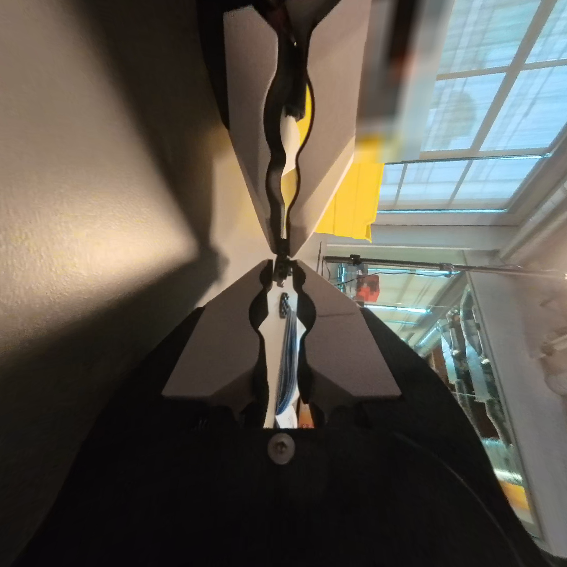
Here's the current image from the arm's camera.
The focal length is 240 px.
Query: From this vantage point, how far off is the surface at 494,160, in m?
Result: I'd say 2.622 m.
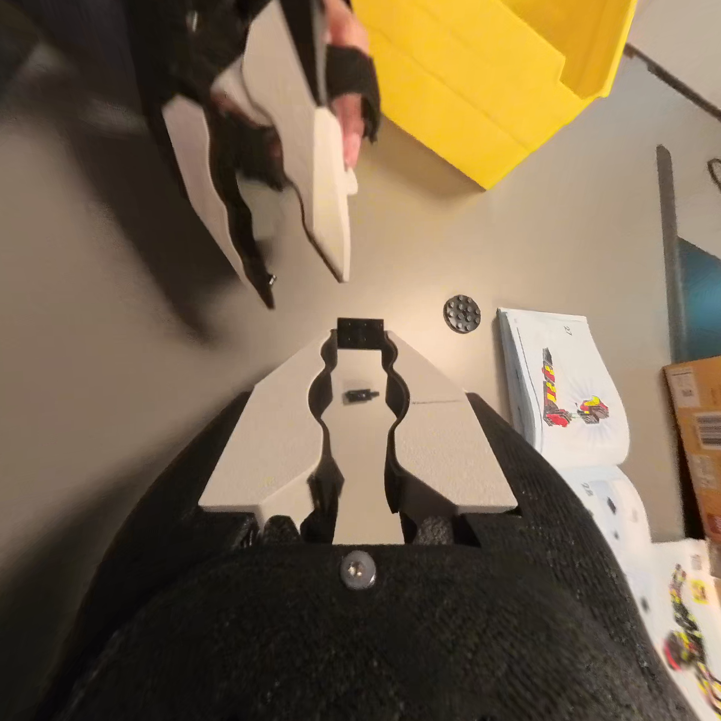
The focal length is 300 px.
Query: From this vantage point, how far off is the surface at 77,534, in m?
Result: I'd say 0.151 m.
